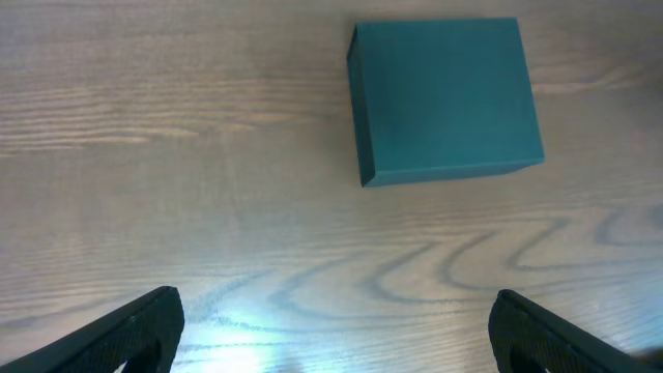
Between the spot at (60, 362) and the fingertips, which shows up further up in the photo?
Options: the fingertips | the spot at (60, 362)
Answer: the fingertips
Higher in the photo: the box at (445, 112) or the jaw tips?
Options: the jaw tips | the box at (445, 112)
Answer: the box at (445, 112)
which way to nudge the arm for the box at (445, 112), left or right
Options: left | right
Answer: right
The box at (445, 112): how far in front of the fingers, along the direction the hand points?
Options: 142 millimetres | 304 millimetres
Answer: 304 millimetres
